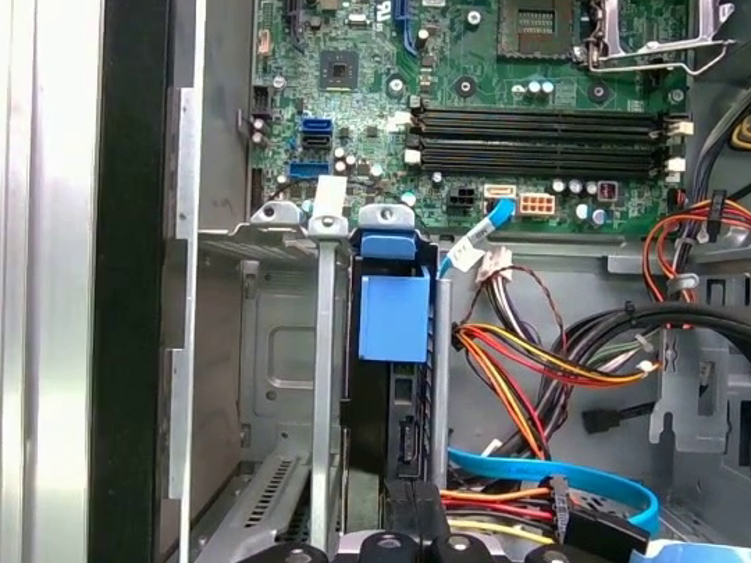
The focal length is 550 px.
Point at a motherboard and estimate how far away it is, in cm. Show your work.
Pixel: (424, 78)
Edge pixels: (253, 95), (686, 95)
Apparent size = 686 - 253 = 433 px
Physical size ≈ 24.1 cm
Depth = focal length × physical size / apparent size = 550 × 24.1 / 433 = 30.6 cm
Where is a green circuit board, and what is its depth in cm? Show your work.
Pixel: (335, 71)
Edge pixels: (256, 88), (684, 96)
Apparent size = √((684 - 256)² + (96 - 88)²) = 428 px
Physical size ≈ 23.9 cm
Depth = focal length × physical size / apparent size = 550 × 23.9 / 428 = 30.7 cm
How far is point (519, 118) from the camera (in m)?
0.303
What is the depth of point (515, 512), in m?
0.168
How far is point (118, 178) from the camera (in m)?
0.154
